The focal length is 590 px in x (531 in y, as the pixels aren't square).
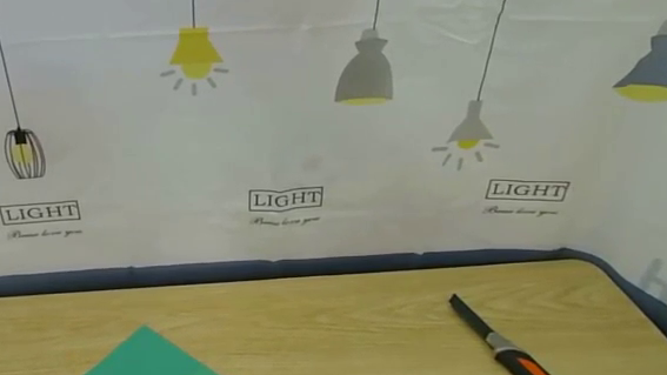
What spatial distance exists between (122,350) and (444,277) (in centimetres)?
41.9

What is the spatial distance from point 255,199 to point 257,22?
242 millimetres

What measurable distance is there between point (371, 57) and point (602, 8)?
0.224 meters

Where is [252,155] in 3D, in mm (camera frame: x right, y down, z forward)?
(-92, -40, 676)

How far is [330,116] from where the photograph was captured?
2.204 ft

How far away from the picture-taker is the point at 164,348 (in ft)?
2.158

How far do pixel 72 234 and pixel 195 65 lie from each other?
28.3 centimetres

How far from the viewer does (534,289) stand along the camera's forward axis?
31.78 inches

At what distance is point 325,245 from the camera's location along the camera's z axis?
0.773m

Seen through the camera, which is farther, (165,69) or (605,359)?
(605,359)

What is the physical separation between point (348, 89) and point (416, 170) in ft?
0.495

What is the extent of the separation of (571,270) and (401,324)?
0.259 m

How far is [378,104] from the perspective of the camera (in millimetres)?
676

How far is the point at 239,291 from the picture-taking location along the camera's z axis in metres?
0.753

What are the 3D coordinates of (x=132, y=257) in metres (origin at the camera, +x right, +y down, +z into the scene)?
(-0.251, 0.101, 0.723)

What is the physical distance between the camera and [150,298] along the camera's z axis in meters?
0.706

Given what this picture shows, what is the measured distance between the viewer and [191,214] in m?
0.704

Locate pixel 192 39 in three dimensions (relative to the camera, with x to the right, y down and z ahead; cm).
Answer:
(-13.8, -16.4, 56.8)

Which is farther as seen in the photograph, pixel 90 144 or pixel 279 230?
pixel 279 230

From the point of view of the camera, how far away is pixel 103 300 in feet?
2.260
